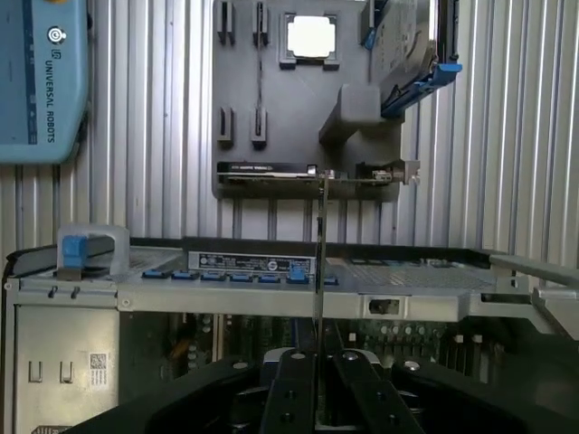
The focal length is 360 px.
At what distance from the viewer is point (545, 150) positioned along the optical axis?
41.1 cm

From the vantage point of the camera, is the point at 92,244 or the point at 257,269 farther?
the point at 257,269

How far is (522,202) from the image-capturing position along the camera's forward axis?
41.1cm

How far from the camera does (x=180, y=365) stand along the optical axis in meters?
0.378

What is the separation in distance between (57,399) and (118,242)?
109 mm

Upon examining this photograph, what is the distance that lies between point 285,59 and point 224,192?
154 mm

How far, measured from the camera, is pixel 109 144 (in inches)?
15.37

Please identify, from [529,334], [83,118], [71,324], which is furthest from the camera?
[83,118]

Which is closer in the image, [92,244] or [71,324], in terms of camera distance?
[71,324]

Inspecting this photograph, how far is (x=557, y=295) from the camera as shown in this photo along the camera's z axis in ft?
0.808

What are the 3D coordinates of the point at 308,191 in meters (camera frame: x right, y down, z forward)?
(0.022, -0.033, 0.393)

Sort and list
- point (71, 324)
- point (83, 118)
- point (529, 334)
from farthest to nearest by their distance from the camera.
point (83, 118)
point (529, 334)
point (71, 324)

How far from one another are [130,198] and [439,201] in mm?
349

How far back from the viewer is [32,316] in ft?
0.749

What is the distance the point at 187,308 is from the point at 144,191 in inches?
8.28

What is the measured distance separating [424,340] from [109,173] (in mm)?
395

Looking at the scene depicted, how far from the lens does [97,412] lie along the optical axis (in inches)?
9.25

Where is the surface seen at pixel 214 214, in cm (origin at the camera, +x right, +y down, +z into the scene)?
(-8.3, -0.7, 39.8)

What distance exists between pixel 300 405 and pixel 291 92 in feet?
1.168

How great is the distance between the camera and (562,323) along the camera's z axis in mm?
243

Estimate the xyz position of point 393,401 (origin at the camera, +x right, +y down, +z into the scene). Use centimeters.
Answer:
(2.4, 4.1, 8.1)

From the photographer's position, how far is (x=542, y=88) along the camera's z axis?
0.408 meters

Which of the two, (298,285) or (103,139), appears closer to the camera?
(298,285)
